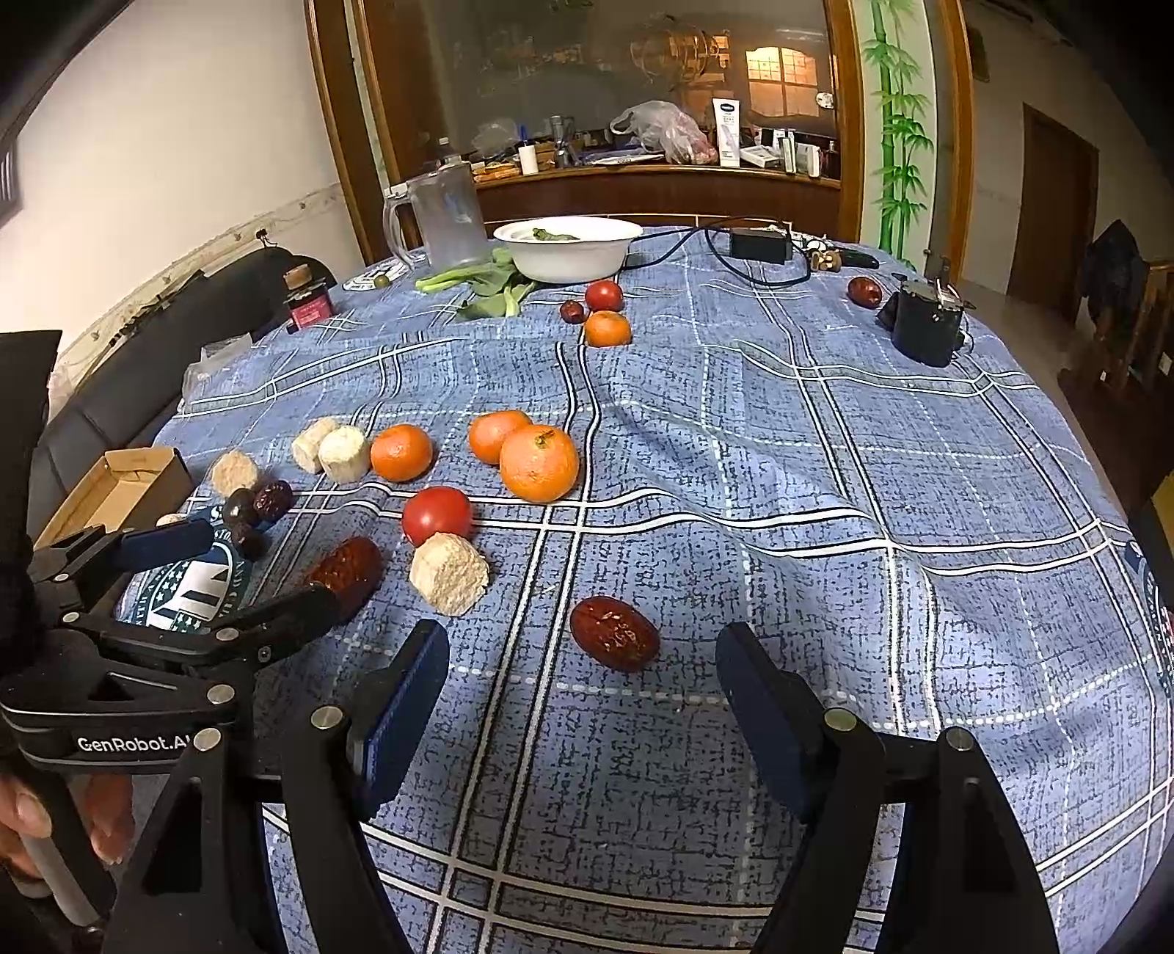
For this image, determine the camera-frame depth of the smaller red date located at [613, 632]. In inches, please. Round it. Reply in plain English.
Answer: About 6 in from the camera.
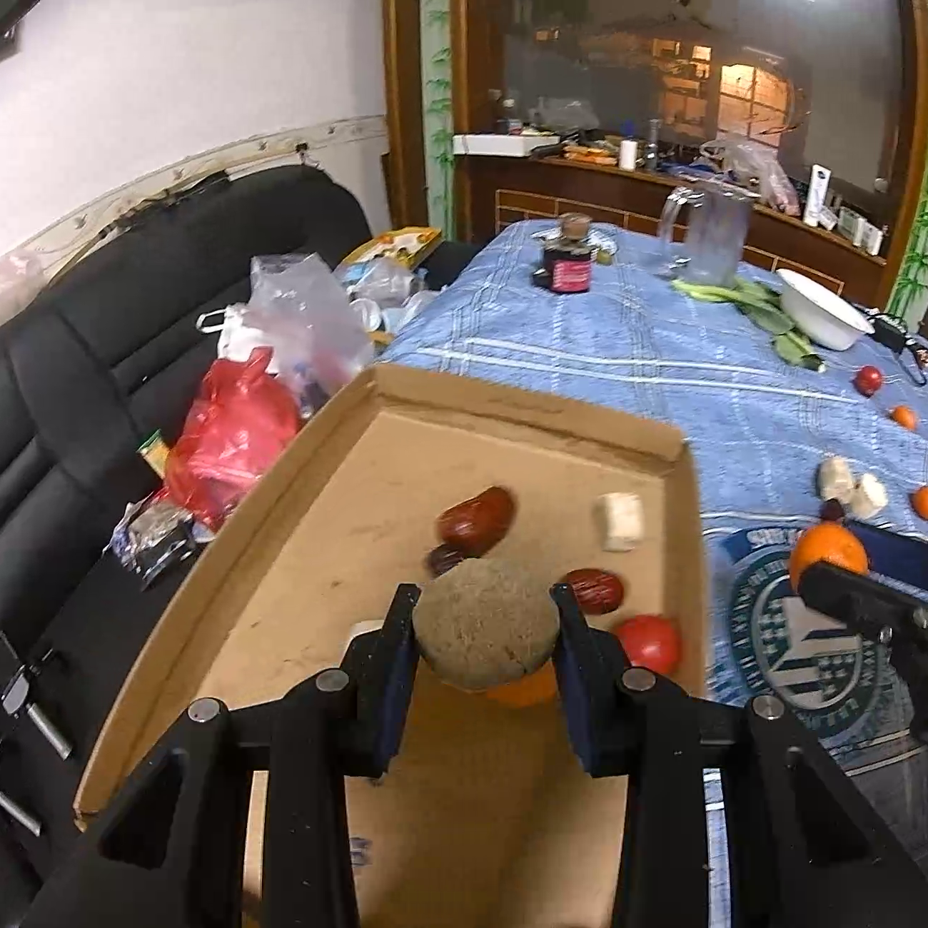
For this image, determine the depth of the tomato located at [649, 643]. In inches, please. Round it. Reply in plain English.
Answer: About 6 in from the camera.
